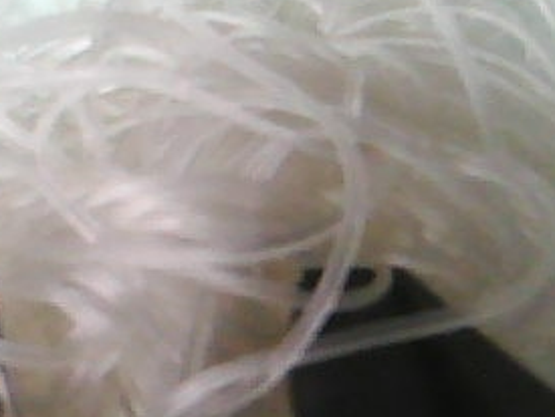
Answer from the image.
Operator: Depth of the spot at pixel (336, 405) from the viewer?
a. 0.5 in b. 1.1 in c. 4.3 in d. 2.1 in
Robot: c.
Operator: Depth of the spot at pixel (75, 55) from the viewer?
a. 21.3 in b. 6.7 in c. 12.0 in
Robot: b.
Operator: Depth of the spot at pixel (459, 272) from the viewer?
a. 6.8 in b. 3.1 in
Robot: a.
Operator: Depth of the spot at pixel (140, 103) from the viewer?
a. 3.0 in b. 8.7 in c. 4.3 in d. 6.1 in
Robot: d.
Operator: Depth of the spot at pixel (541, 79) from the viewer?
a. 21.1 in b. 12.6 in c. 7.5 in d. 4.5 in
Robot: c.
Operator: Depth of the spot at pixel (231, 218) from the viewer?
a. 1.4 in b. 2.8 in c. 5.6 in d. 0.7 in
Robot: c.
